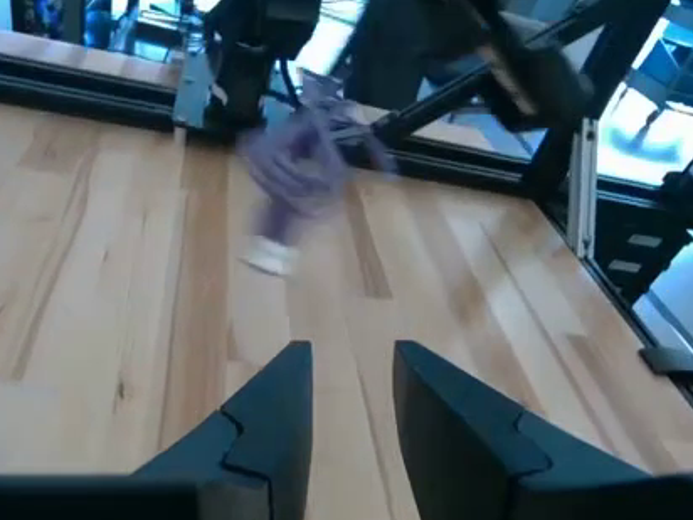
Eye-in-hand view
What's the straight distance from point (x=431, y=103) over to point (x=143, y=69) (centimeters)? roughly 34.1 cm
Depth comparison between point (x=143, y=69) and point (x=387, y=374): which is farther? point (x=143, y=69)
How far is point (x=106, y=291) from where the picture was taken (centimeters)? roughly 35.3 cm
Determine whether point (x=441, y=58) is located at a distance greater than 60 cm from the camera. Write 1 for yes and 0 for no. 0
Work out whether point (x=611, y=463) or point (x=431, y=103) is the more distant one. point (x=431, y=103)
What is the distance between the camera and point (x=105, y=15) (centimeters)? roughly 228.2 cm
